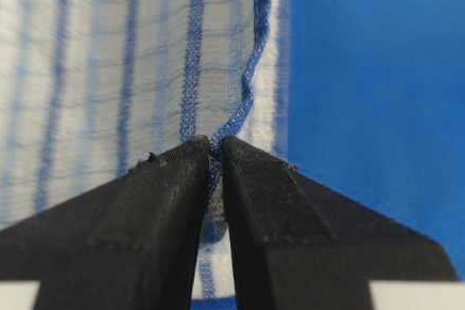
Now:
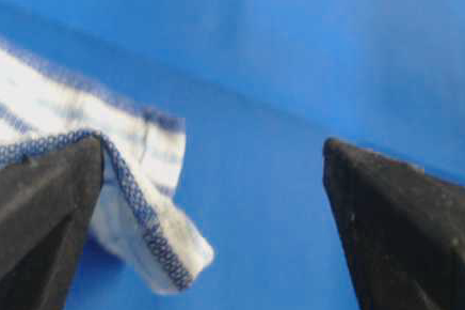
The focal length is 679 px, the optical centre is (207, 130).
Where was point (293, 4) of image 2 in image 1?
out of view
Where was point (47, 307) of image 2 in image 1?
on the gripper
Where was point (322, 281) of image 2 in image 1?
out of view
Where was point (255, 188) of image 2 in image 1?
out of view
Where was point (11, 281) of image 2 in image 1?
on the gripper
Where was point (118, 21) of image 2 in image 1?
out of view
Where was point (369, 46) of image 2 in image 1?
out of view
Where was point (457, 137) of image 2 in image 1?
out of view
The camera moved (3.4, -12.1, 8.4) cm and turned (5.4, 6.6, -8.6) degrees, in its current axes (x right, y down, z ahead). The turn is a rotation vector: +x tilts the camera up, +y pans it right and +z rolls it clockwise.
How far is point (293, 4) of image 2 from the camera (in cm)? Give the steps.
Same point in image 1: out of view, so can't triangulate
Estimated depth ~ 35.0 cm
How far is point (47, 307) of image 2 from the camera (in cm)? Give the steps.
Same point in image 1: it moves with the camera, so can't triangulate
Estimated depth ~ 12.9 cm
